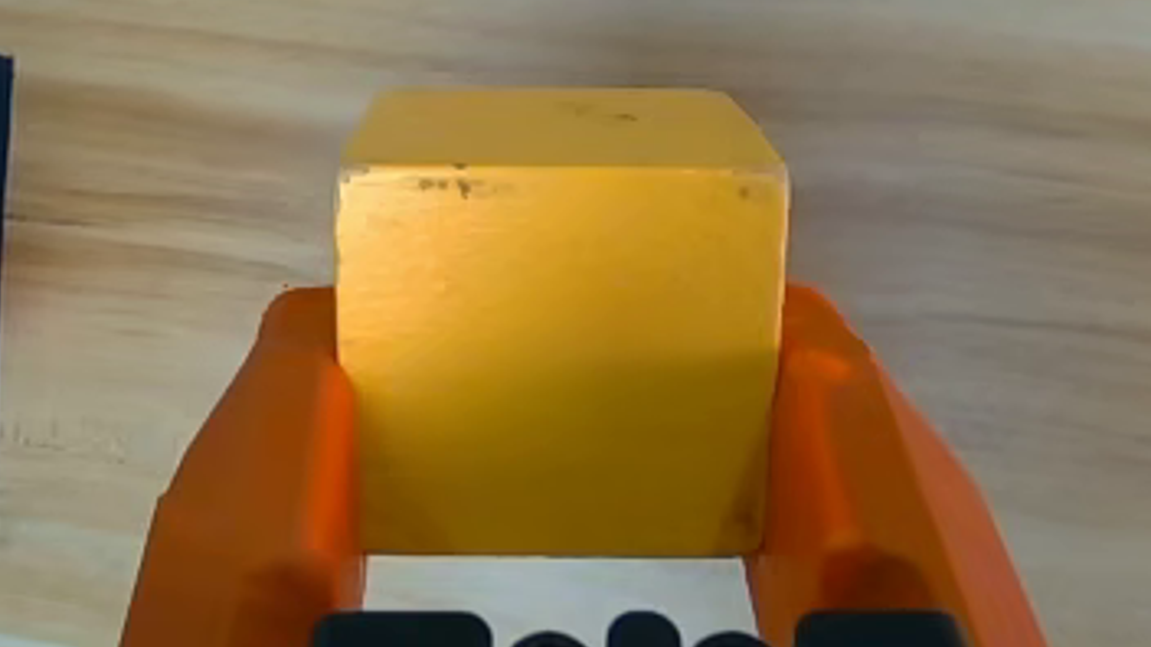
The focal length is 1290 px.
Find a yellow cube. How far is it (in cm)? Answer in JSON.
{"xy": [557, 253], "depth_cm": 12.4}
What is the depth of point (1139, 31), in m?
0.24
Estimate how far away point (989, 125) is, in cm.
24.2
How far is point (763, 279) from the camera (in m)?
0.12
